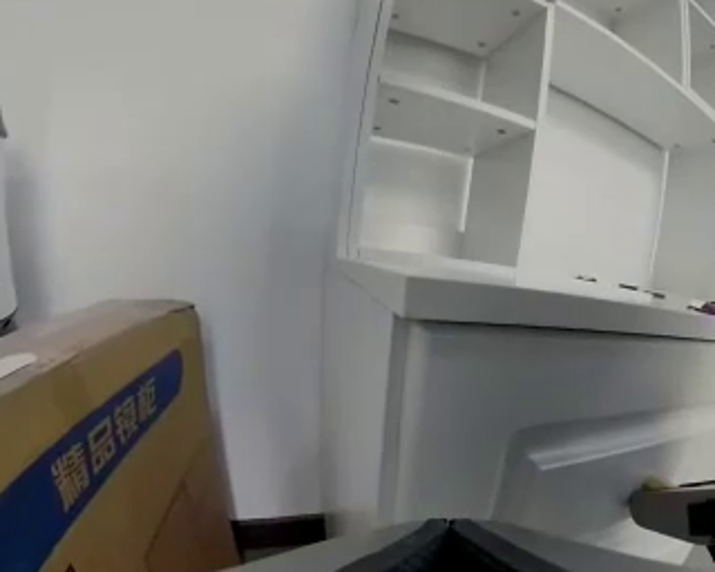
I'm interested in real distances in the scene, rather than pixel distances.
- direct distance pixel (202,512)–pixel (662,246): 135.6 centimeters
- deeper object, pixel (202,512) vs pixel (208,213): Pixel (208,213)
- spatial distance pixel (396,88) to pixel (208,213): 38.5 centimeters
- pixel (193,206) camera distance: 62.4 centimeters
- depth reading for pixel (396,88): 45.8 centimeters
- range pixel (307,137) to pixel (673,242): 103.9 centimeters
